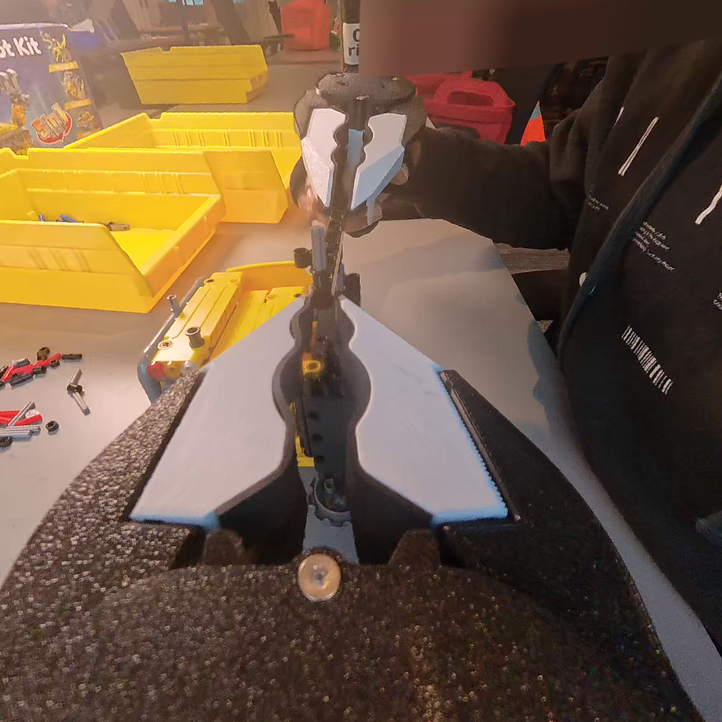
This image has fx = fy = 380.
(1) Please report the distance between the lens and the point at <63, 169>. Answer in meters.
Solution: 0.451
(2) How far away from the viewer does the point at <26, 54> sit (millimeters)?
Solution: 448
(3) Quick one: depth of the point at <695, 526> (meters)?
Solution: 0.195
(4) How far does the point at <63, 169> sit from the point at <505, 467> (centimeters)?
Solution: 62.7
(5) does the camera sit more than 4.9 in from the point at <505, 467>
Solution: nope
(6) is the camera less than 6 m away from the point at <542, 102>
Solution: yep
